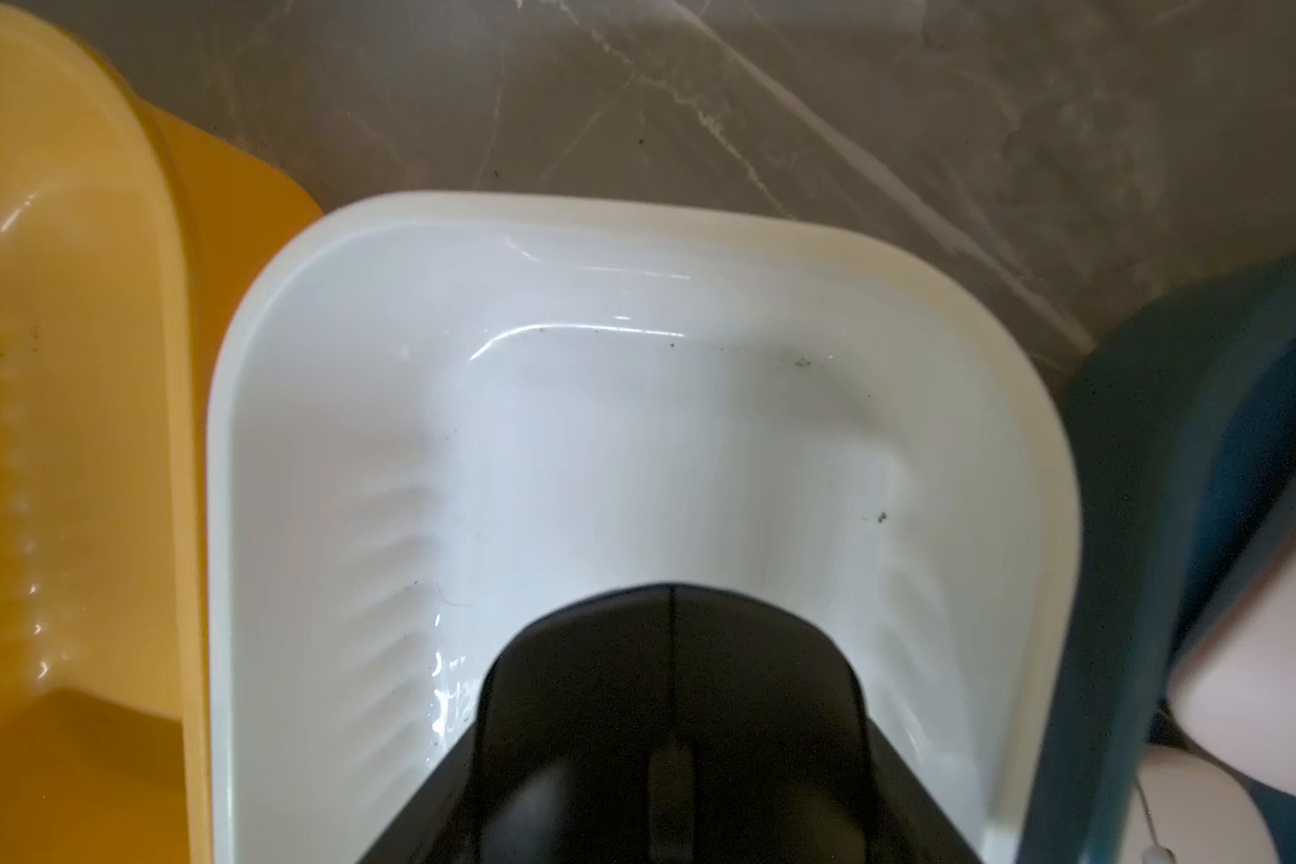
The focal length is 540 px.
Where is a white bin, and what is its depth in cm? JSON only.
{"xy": [541, 404], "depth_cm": 16.2}
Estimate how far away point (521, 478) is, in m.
0.167
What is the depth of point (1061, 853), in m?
0.095
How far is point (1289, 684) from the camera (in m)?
0.121
